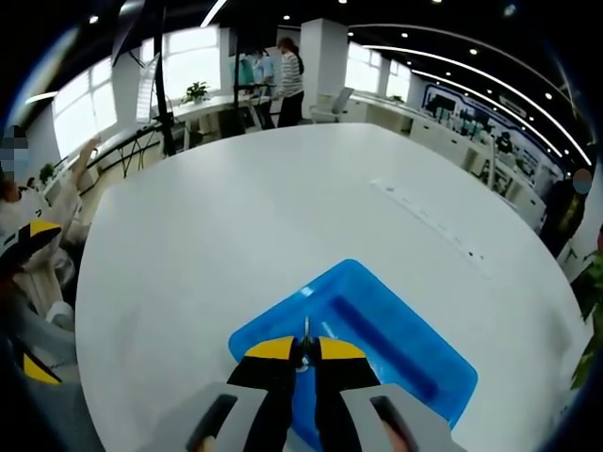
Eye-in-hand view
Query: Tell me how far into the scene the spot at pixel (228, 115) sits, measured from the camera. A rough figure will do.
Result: Depth: 197 cm.
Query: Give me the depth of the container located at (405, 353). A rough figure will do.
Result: Close to 15 cm.
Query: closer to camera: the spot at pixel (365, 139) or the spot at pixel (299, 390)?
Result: The spot at pixel (299, 390) is nearer the lens.
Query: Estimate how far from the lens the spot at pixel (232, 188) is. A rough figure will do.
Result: Close to 33 cm.
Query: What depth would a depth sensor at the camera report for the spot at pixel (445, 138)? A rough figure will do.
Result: Estimated at 164 cm.
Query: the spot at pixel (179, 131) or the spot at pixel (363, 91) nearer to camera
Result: Going with the spot at pixel (179, 131).
